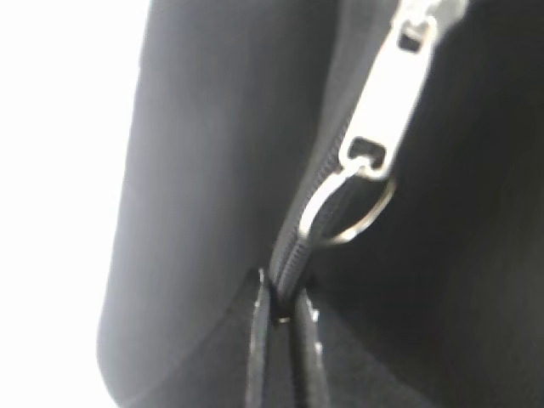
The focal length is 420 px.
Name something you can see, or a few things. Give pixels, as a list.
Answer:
- silver zipper slider (389, 94)

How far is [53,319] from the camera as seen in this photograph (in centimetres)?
18.8

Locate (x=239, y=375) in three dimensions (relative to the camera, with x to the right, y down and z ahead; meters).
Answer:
(-0.005, 0.031, 0.070)

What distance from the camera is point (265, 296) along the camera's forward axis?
0.100 meters

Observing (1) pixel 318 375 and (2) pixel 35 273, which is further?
(2) pixel 35 273

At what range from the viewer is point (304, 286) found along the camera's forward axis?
104mm

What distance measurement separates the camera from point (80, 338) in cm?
18.3

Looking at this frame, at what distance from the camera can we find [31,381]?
0.540 feet

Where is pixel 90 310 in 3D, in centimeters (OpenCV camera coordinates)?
(-8.4, 5.6, 19.4)

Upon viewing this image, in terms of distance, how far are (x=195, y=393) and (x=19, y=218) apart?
21.4 cm

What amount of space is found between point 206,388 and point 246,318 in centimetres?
2.5

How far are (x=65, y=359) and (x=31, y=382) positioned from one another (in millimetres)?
14

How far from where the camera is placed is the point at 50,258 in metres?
0.215

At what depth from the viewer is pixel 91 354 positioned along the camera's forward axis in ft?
0.583

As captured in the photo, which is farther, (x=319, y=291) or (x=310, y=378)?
(x=319, y=291)

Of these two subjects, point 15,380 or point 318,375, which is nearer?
point 318,375

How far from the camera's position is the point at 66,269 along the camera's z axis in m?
0.211
